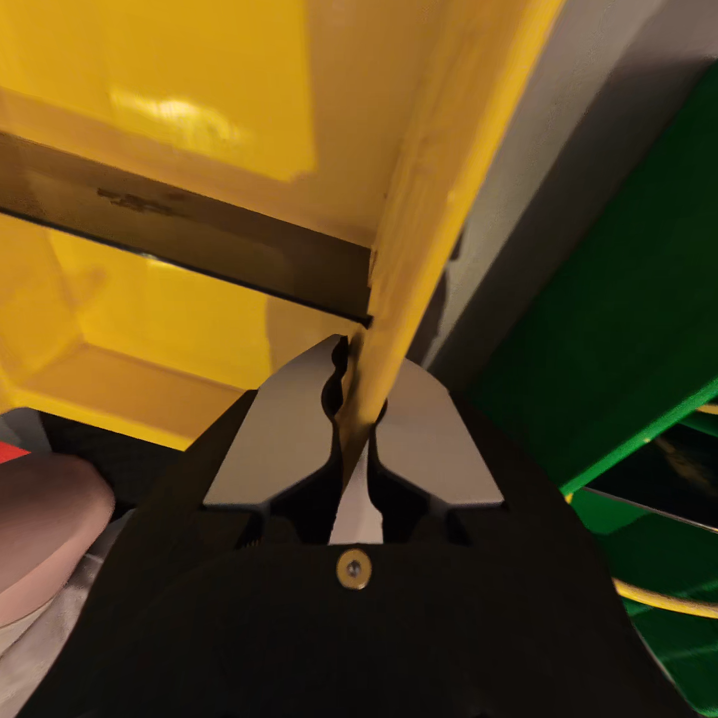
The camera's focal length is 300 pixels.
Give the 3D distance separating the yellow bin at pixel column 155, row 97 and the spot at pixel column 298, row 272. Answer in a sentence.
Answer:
Between the yellow bin at pixel column 155, row 97 and the spot at pixel column 298, row 272, the distance is 0.104 m.
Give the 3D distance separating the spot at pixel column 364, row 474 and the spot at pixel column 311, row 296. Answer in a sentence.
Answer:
Between the spot at pixel column 364, row 474 and the spot at pixel column 311, row 296, the distance is 0.212 m.
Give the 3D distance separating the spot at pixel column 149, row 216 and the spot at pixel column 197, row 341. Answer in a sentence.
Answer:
Between the spot at pixel column 149, row 216 and the spot at pixel column 197, row 341, the distance is 0.101 m.
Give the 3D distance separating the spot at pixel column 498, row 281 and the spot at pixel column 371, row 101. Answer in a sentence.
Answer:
Between the spot at pixel column 498, row 281 and the spot at pixel column 371, row 101, the distance is 0.099 m.
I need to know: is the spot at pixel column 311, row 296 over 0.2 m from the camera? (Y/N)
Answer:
N
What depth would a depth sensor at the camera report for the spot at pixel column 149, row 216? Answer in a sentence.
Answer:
In camera coordinates, the spot at pixel column 149, row 216 has a depth of 0.112 m.
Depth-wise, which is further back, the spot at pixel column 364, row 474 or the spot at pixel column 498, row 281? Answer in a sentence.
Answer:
Between the spot at pixel column 364, row 474 and the spot at pixel column 498, row 281, the greater distance from the camera belongs to the spot at pixel column 364, row 474.
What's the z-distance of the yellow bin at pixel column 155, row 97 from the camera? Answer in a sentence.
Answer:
The range from the camera to the yellow bin at pixel column 155, row 97 is 0.128 m.
